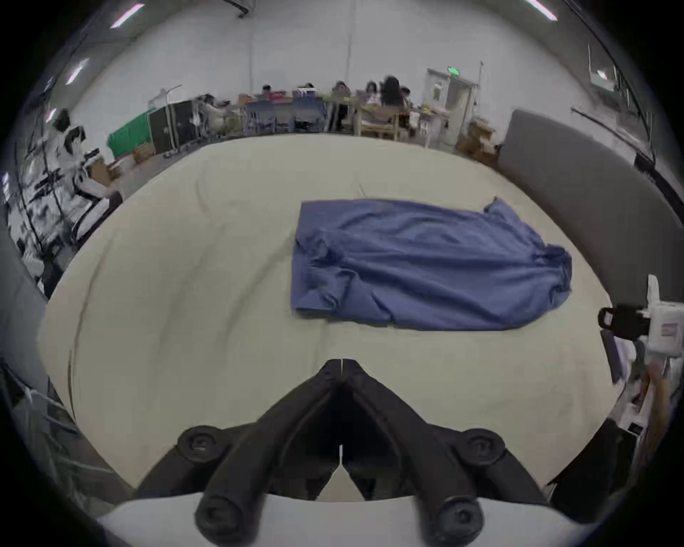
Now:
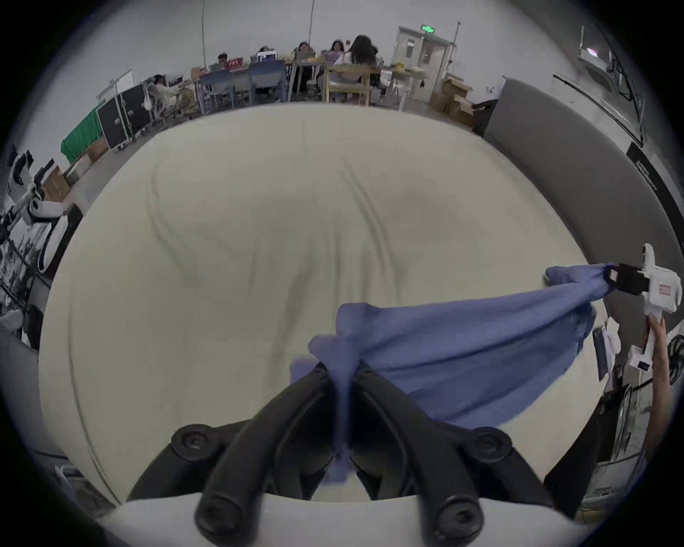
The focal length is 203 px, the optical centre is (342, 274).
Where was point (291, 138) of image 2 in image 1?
[317, 155]
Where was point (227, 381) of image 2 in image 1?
[228, 277]
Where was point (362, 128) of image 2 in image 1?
[376, 152]
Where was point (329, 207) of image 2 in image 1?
[334, 194]
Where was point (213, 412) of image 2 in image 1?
[207, 297]
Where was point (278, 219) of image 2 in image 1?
[295, 197]
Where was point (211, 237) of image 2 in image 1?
[245, 203]
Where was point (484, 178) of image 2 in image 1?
[480, 191]
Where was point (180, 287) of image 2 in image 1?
[215, 227]
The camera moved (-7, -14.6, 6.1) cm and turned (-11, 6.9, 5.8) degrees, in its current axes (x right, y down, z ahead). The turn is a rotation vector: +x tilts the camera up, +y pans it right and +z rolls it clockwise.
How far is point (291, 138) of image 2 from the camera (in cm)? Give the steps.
Same point in image 1: (317, 155)
Lens distortion: too large to triangulate
Depth ~ 48.7 cm
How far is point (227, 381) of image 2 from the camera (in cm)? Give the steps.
Same point in image 1: (228, 277)
Lens distortion: too large to triangulate
Depth ~ 18.2 cm
